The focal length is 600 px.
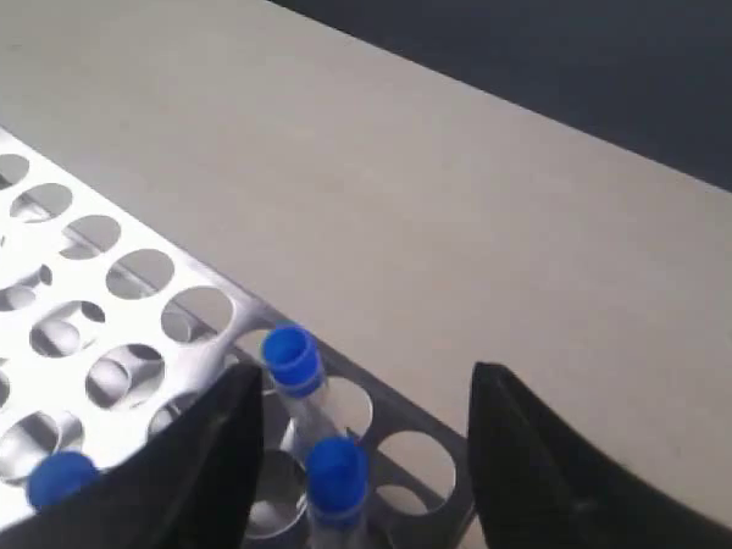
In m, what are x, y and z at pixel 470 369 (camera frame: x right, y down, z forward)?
(0.049, 0.044, 0.284)

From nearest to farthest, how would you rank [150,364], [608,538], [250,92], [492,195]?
1. [608,538]
2. [150,364]
3. [492,195]
4. [250,92]

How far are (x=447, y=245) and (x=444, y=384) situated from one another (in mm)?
91

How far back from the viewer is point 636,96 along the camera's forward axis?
48.0 centimetres

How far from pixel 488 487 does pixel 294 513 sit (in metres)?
0.058

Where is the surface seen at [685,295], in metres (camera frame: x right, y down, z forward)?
(0.172, 0.011, 0.325)

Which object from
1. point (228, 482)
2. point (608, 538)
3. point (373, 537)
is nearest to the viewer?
point (608, 538)

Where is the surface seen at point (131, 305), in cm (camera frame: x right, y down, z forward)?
(-7.1, 0.9, 18.4)

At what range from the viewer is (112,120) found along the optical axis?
0.396m

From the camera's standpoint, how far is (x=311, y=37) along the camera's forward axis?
0.495m

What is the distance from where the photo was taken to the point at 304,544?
0.142 metres

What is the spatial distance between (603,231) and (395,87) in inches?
7.50

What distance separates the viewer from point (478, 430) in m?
0.111

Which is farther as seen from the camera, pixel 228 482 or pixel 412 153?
pixel 412 153

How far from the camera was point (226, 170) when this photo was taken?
1.215ft

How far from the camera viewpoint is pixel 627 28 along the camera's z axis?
1.537 ft

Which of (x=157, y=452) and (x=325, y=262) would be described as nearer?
(x=157, y=452)

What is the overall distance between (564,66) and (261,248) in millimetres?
327

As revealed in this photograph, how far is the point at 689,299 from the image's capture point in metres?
0.324

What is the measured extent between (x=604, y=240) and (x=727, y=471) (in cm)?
13.9

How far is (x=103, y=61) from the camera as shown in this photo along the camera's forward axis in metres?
0.445

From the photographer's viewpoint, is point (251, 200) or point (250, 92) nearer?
point (251, 200)

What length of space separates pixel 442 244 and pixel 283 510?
21.5cm
